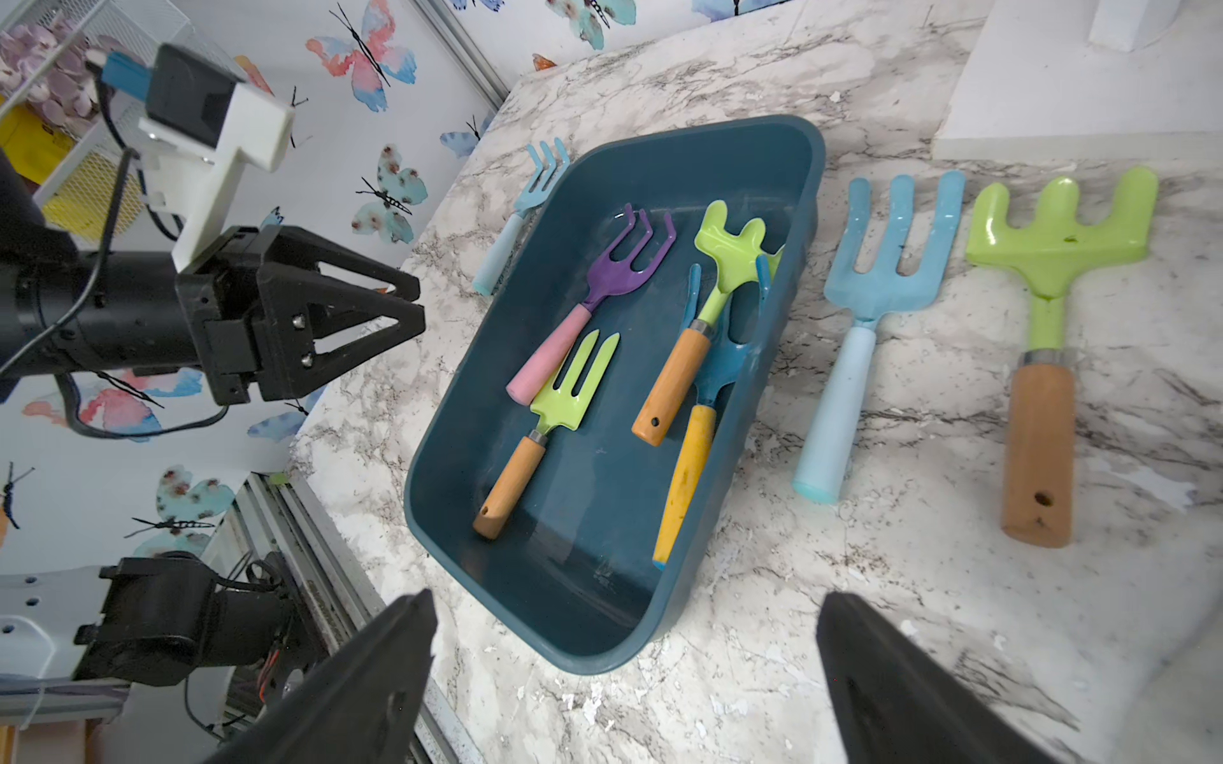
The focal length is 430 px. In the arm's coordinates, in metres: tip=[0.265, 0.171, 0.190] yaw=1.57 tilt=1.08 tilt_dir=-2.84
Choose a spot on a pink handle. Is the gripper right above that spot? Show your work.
Pink handle: pixel (545, 361)
Going straight down, the gripper lands at: (780, 642)
Gap right in the image ≈ -0.154 m
Gap up in the image ≈ 0.197 m
Image right, in the arm's axes = (cos(yaw), sin(yaw)) = (cos(1.57), sin(1.57)) = (0.001, 1.000)
Image up, in the arm's axes = (-sin(yaw), cos(yaw)) = (-1.000, 0.001)
Move = gap right · image right + gap up · image up = -0.154 · (0.001, 1.000) + 0.197 · (-1.000, 0.001) = (-0.197, -0.154) m
Goal = tip + move = (0.265, 0.171) + (-0.197, -0.154) = (0.068, 0.017) m
Length of the move = √((-0.197)² + (-0.154)²) = 0.250 m
Lined up (within 0.02 m)? 0.250 ≥ 0.02, so no
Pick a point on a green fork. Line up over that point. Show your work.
Green fork: pixel (558, 407)
Going straight down, the gripper lands at: (780, 642)
Gap right in the image ≈ -0.152 m
Gap up in the image ≈ 0.165 m
Image right, in the arm's axes = (cos(yaw), sin(yaw)) = (cos(1.57), sin(1.57)) = (0.001, 1.000)
Image up, in the arm's axes = (-sin(yaw), cos(yaw)) = (-1.000, 0.001)
Move = gap right · image right + gap up · image up = -0.152 · (0.001, 1.000) + 0.165 · (-1.000, 0.001) = (-0.165, -0.152) m
Goal = tip + move = (0.265, 0.171) + (-0.165, -0.152) = (0.100, 0.019) m
Length of the move = √((-0.165)² + (-0.152)²) = 0.224 m
Lined up already (within 0.02 m)? 0.224 ≥ 0.02, so no
